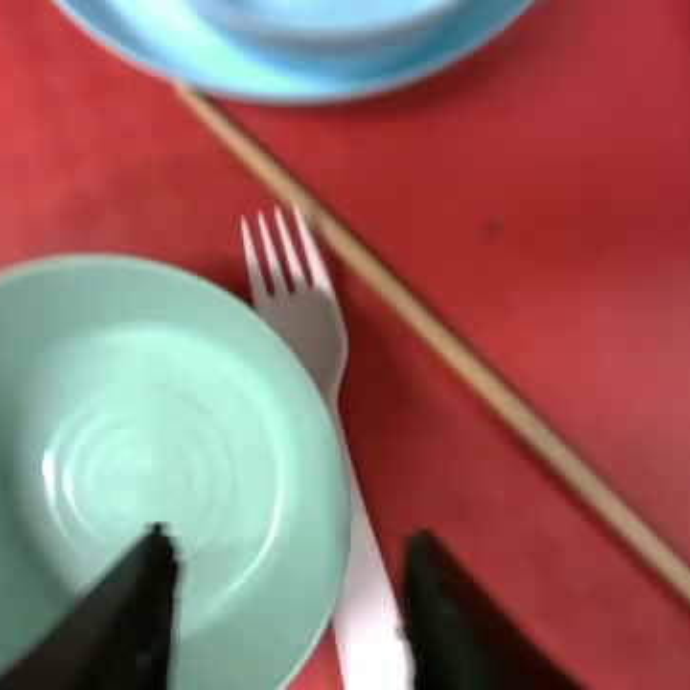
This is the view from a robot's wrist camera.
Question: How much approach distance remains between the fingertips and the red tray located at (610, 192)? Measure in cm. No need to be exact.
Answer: Looks like 12 centimetres.

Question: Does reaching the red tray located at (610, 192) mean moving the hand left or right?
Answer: That's right.

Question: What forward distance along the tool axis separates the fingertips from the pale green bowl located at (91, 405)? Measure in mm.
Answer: The pale green bowl located at (91, 405): 90 millimetres.

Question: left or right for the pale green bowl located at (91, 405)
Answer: I'd say left.

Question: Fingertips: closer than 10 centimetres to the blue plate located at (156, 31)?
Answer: no

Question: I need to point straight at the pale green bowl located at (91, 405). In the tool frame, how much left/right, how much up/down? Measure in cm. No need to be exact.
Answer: Move 6 centimetres left and 3 centimetres down.

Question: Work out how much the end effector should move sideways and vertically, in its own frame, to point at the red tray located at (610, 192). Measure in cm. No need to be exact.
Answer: The gripper should go 10 centimetres right and 3 centimetres up.

